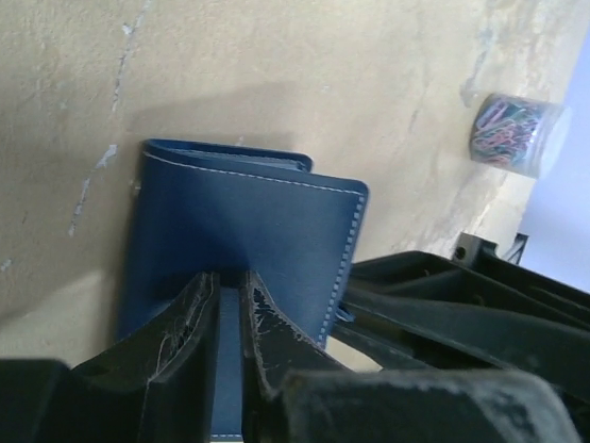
How far are the fingers' ends from the navy-blue bifold card holder at 237,210 (cm)? Format: JSON
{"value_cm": 2.4}
